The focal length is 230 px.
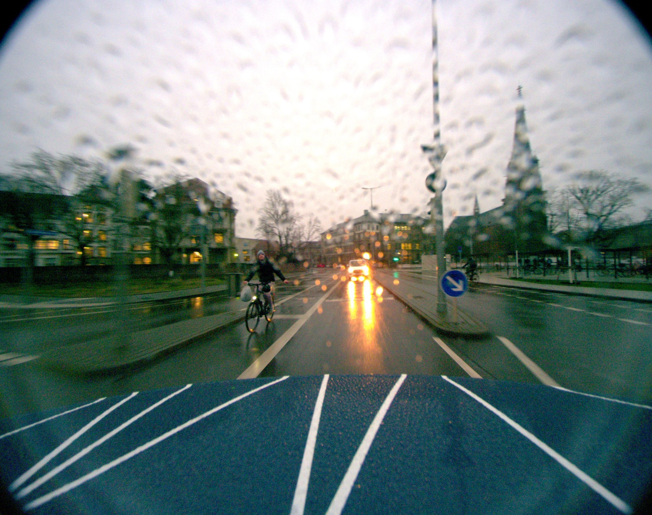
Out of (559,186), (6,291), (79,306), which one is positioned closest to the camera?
(79,306)

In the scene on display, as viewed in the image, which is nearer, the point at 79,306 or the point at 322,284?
the point at 79,306

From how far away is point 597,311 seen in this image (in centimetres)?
703

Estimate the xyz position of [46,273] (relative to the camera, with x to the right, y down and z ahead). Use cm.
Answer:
(-4090, 198, 3340)

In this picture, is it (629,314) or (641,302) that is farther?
(641,302)

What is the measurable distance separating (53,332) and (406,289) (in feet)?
42.7

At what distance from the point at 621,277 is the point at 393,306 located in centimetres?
2509

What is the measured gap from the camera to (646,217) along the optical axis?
1781 inches

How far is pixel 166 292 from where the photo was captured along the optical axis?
15312mm

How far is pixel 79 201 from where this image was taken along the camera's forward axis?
117ft

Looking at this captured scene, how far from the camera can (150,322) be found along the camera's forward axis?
24.8 ft

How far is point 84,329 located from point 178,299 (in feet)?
20.9

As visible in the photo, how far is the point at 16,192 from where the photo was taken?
17752 millimetres

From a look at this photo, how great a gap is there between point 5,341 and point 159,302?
650 centimetres

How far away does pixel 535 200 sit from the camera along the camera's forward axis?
59.3 metres

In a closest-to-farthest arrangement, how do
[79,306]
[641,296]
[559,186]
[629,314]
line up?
[629,314] → [641,296] → [79,306] → [559,186]

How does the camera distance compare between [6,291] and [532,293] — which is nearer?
[532,293]

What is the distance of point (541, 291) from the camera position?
11159 millimetres

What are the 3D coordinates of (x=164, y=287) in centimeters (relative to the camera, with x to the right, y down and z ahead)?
(-1232, 205, 1731)

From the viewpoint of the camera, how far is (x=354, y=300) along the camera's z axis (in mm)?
10072

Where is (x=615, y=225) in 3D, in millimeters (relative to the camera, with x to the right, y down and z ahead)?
(58725, -7061, 46700)

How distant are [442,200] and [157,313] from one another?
35.3ft

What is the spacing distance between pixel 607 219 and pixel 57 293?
81.4 m
